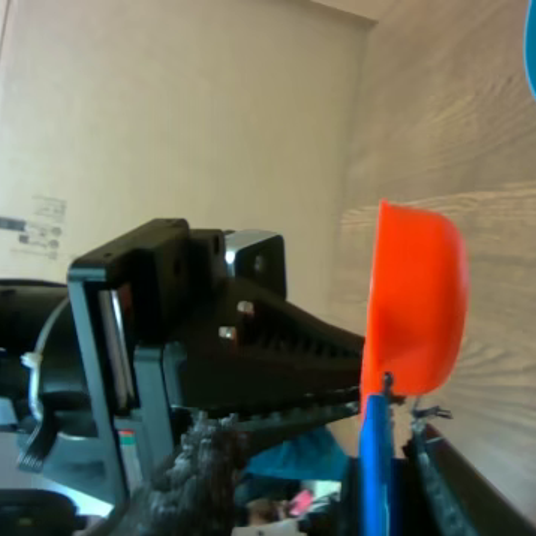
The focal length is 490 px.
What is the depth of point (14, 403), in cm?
16.2
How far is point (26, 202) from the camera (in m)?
0.825
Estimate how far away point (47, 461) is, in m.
0.168
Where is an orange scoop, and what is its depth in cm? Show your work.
Location: (418, 274)
Opposite edges: (408, 396), (427, 211)
Apparent span = sqrt((427 - 408)^2 + (396 - 211)^2) = 186 px
Actual span ≈ 5.4 cm
Distance = focal length * actual span / apparent span = 490 * 5.4 / 186 = 14.2 cm
